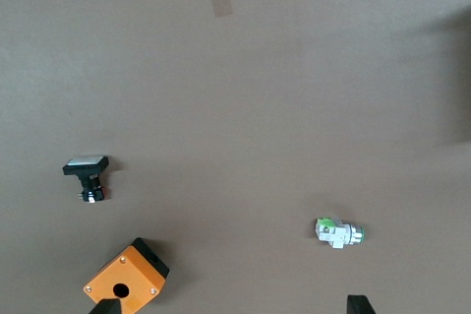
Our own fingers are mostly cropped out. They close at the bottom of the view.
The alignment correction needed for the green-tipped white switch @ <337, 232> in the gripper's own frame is 4.5 in right and 2.6 in down.
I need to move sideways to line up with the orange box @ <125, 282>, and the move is 6.6 in left.
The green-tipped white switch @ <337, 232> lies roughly 14.7 in from the fingertips.
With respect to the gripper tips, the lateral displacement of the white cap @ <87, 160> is 8.8 in left.
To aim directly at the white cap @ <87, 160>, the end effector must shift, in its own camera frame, up.
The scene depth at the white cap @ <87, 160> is 20.0 in.
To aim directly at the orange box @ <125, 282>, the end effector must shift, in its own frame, down.
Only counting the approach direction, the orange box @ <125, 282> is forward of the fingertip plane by 12.7 in.
